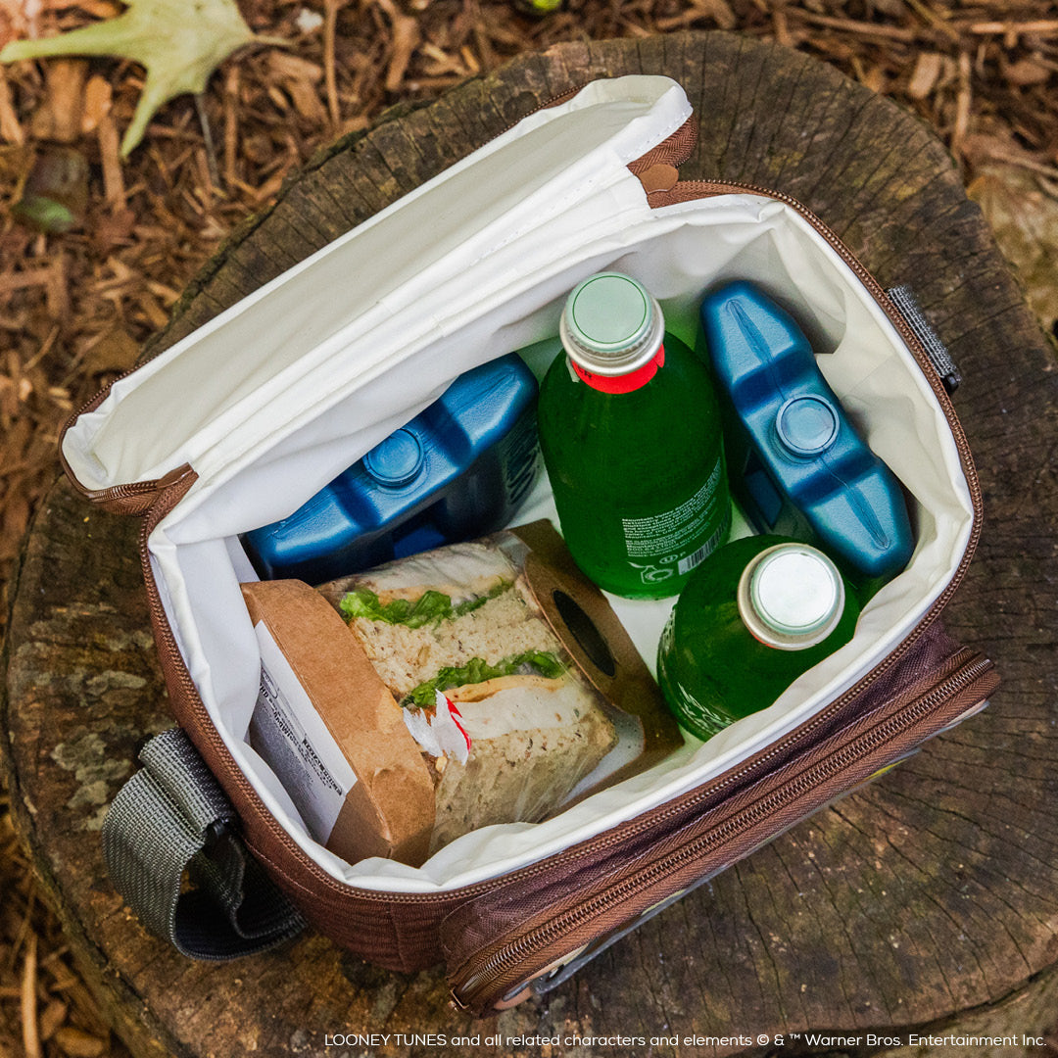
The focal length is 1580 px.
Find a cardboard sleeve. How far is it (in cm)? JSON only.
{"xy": [353, 725], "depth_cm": 54.5}
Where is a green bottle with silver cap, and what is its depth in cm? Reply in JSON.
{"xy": [633, 444], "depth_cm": 56.7}
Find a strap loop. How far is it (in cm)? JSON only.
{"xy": [198, 848], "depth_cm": 52.4}
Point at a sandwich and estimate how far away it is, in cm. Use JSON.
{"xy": [478, 684], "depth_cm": 58.0}
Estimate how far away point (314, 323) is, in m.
0.56
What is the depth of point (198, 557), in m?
0.56
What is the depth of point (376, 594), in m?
0.58
